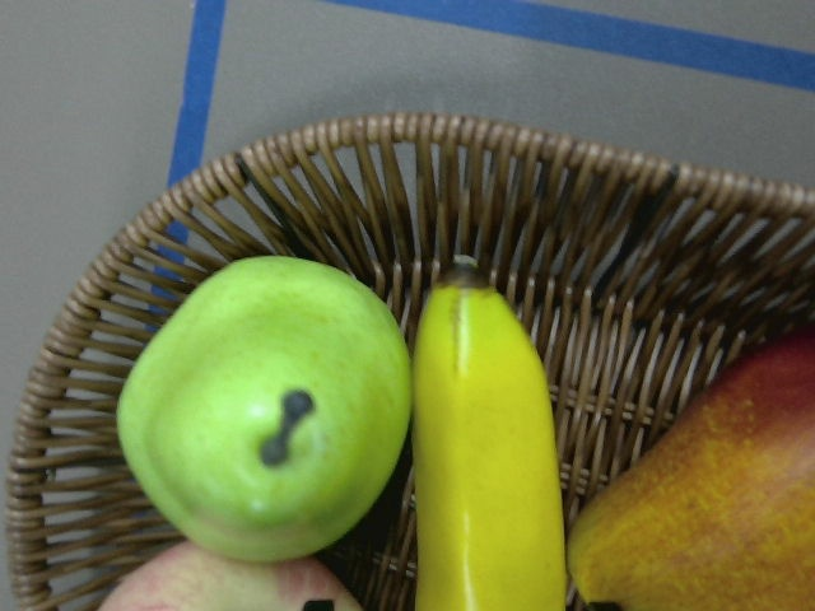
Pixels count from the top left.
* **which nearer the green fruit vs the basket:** the green fruit
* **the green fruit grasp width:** 7 cm
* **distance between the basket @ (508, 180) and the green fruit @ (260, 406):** 9 cm
